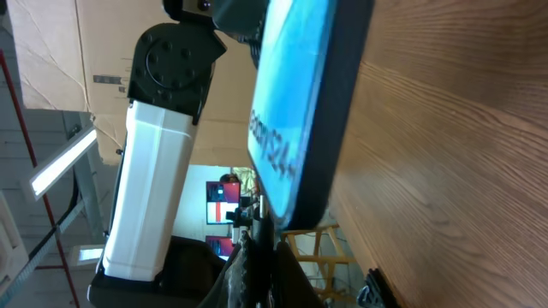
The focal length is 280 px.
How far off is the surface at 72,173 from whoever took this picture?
About 323.8 centimeters
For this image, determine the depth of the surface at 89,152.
About 336.5 centimeters
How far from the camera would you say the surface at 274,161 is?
About 7.1 centimeters
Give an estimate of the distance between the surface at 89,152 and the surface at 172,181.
About 376.6 centimeters
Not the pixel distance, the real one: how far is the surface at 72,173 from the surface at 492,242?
About 391.0 centimeters
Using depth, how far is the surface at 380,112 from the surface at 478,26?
About 23.4 centimeters
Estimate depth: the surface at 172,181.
About 25.8 centimeters
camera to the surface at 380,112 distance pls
About 56.1 centimeters
